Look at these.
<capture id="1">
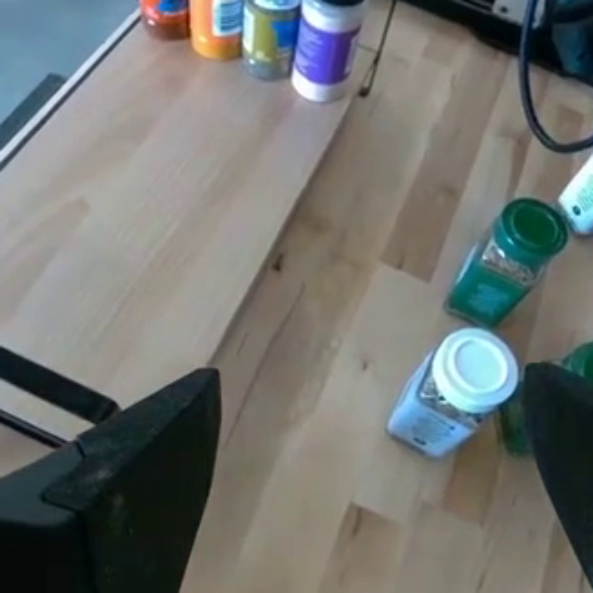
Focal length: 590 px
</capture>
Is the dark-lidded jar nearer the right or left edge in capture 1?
right

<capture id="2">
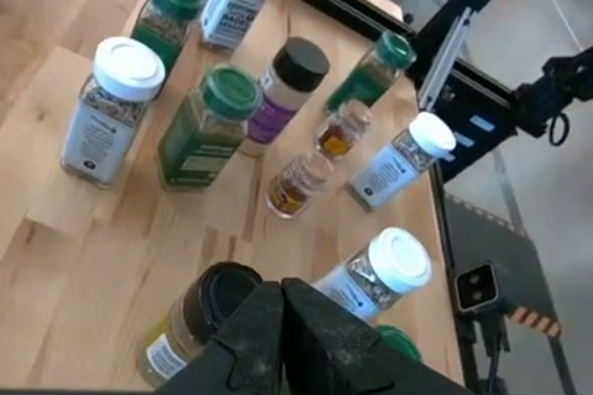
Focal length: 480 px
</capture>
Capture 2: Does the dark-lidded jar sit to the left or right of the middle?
left

